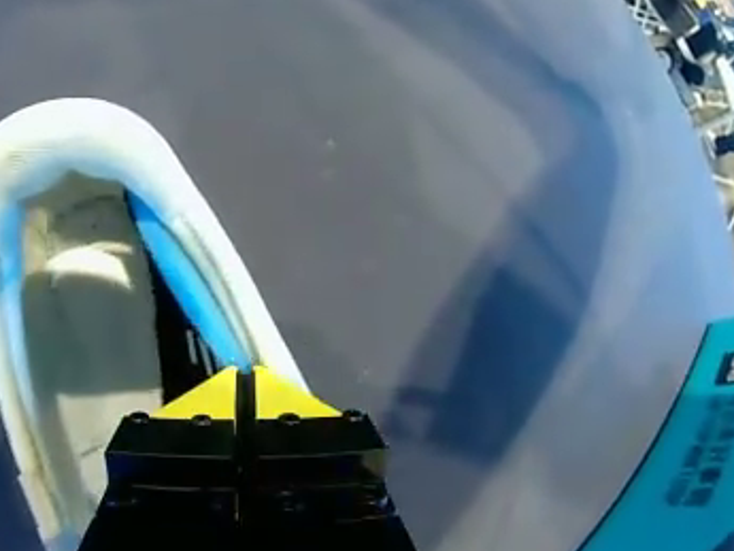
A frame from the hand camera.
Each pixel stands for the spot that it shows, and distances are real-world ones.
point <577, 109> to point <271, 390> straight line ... 0.378 metres
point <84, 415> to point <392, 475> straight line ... 0.153 metres
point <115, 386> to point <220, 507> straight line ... 0.095 metres
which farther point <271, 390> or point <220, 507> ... point <271, 390>
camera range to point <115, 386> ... 0.136 metres
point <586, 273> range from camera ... 0.319 metres
